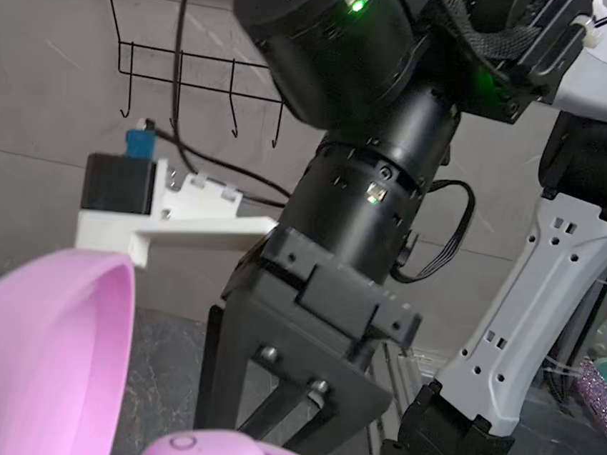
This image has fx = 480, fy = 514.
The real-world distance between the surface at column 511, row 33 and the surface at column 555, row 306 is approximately 26.5 cm.
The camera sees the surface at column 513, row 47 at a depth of 23.1 cm.
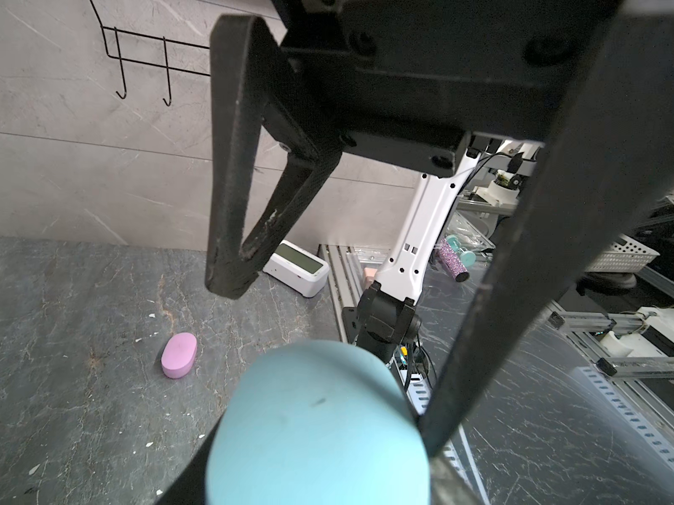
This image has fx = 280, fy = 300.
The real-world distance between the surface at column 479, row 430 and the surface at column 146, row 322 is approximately 53.9 cm.
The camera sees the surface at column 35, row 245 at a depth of 51.8 cm.
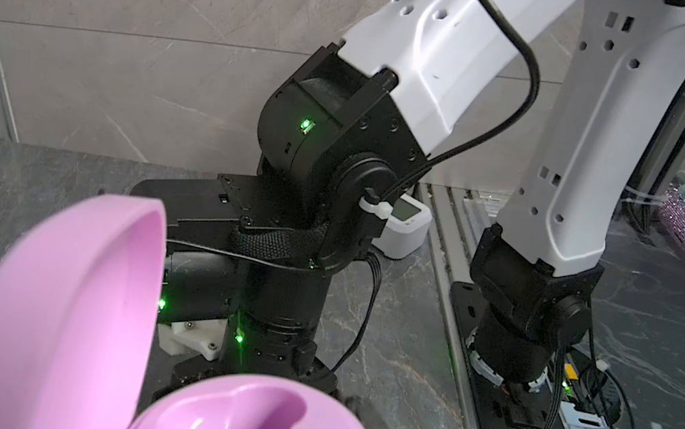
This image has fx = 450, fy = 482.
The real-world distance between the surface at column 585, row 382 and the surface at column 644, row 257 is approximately 26.6 cm.
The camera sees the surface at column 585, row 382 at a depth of 51.2 cm.
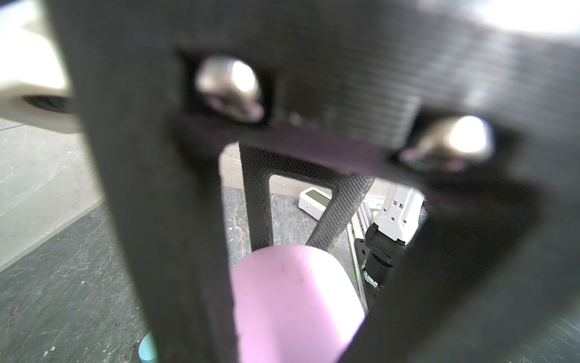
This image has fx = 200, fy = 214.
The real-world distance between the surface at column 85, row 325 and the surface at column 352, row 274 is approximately 49.7 cm.
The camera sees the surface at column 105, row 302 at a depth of 36.2 cm.
